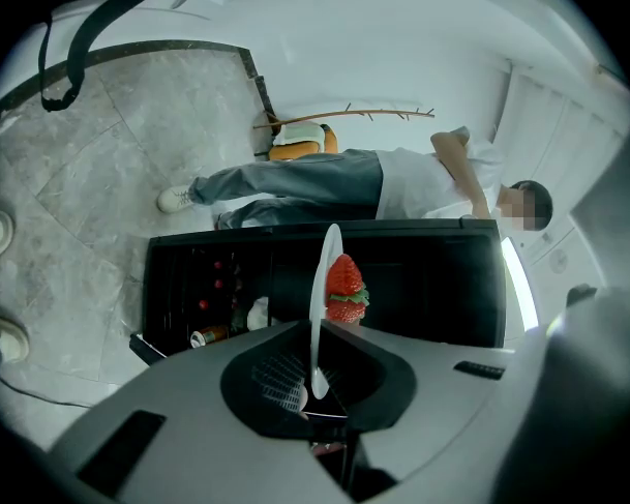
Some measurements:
<question>What's the distance from my viewpoint to the spot at (270, 171)? In inches, please.</question>
<answer>~18.8 inches</answer>
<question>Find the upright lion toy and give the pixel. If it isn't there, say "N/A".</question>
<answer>N/A</answer>
<question>Is the spot at (226, 141) set back farther from the camera than the spot at (253, 191)? Reply YES or NO.</question>
<answer>YES</answer>
